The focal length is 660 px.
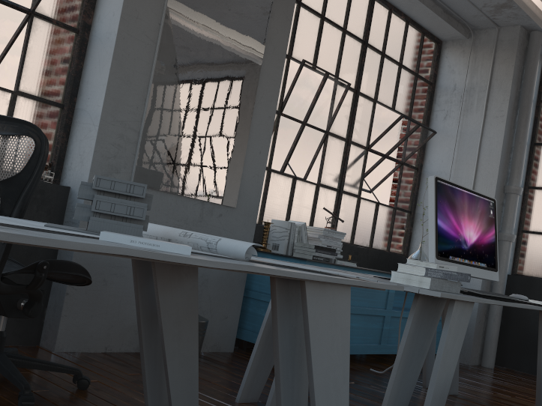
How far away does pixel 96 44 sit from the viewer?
12.7 feet

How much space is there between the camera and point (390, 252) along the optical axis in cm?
624

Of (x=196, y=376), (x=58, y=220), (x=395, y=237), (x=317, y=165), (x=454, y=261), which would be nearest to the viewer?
(x=196, y=376)

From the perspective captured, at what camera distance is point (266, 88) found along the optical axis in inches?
182

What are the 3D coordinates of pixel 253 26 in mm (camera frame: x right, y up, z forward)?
(-120, 1184, 4461)

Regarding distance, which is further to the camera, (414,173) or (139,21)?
(414,173)

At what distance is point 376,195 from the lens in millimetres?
36719

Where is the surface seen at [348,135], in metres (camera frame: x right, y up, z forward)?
(0.68, 0.60, 5.85)

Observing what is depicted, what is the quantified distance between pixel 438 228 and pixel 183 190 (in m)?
1.64

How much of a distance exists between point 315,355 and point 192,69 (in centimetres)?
251

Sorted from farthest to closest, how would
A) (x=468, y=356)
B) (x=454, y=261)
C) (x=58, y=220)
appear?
(x=468, y=356)
(x=58, y=220)
(x=454, y=261)

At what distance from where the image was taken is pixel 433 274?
277 centimetres

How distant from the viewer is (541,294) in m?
6.23

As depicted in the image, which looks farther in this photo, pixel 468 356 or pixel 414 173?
pixel 414 173

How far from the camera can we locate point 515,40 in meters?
6.30

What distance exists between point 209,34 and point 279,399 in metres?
2.66

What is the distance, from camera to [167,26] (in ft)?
13.0

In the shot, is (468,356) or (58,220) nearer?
(58,220)

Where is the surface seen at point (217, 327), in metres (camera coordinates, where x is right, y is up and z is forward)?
(-0.36, -0.84, 4.47)

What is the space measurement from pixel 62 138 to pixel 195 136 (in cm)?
79

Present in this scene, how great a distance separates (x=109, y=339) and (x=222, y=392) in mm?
871

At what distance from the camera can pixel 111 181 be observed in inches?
82.4

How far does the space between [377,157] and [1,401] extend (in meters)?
4.39
